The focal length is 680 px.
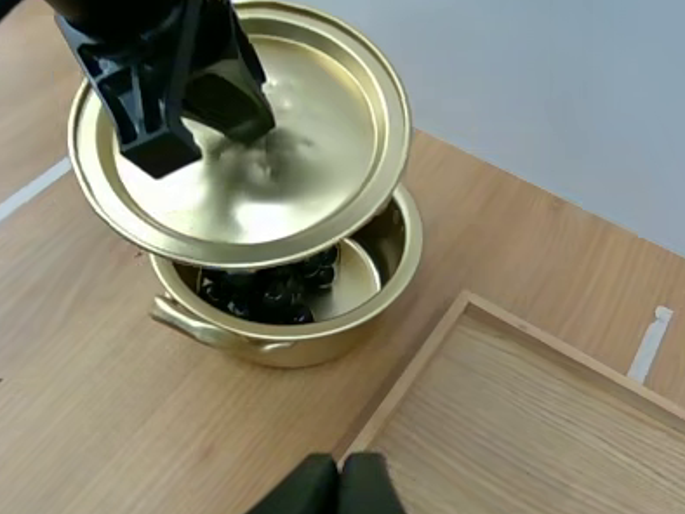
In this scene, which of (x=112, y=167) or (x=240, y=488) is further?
(x=240, y=488)

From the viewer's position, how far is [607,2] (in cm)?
41.9

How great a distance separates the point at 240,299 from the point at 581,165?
0.935 ft

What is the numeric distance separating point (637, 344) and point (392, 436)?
0.631 ft

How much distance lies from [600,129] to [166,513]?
38.6cm

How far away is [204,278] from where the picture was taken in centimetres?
40.9

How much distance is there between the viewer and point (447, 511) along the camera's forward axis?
14.70 inches

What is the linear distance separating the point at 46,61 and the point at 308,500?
2.046 ft

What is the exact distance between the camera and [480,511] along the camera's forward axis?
1.225ft

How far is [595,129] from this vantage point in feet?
1.589

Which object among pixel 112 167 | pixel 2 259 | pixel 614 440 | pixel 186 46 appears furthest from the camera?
pixel 2 259

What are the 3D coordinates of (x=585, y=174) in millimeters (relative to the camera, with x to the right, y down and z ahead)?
(190, -65, 515)

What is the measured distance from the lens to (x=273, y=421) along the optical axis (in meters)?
0.417

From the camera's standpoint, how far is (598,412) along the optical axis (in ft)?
1.355

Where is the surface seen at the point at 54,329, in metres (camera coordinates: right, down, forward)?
(-0.185, 0.047, 0.455)

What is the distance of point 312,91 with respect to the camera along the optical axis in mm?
380

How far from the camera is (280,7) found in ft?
1.286

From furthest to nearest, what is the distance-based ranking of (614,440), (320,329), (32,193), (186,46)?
(32,193)
(614,440)
(320,329)
(186,46)

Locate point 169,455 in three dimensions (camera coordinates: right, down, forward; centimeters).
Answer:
(-10.1, 11.7, 40.2)

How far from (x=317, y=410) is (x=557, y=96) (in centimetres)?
28.2

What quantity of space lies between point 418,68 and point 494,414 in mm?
286

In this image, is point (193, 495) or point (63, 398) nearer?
point (193, 495)

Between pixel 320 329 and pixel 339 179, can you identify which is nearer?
pixel 339 179
